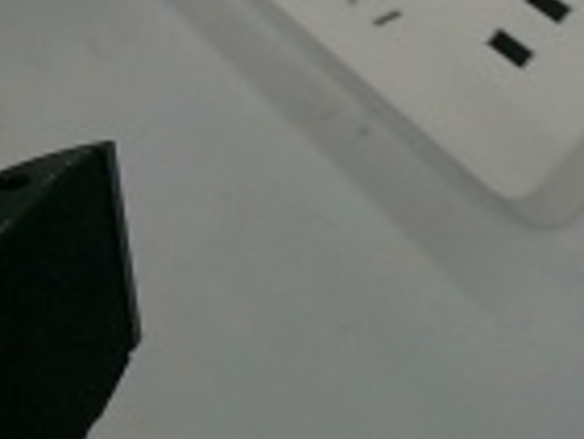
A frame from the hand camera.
Q1. camera to the point at (441, 271) distance pls
I need it in mm. No need to be exact. Number only.
A1. 235

Q2. Note to self: check how much farther the point at (246, 2) is from the camera than the point at (445, 113). I need it in mm. No need to be exact. Number only.
A2. 78

Q3. Give me the direct distance from the point at (565, 283) to the point at (540, 312). I need it in mm. No need to be exact. Number only.
A3. 9

Q4. Range to the point at (403, 320)? I need it in mm. No need to be exact. Number only.
A4. 238

Q5. Give me the range from the camera to the point at (565, 283). I need it in mm. No need to be exact. Number only.
A5. 217

Q6. I want to know how far the point at (354, 14) is from the camera. I need it in mm. No need to be exact. Number only.
A6. 234

Q7. is the point at (540, 312) further away than 500 mm from cam
True or false?
A7. False

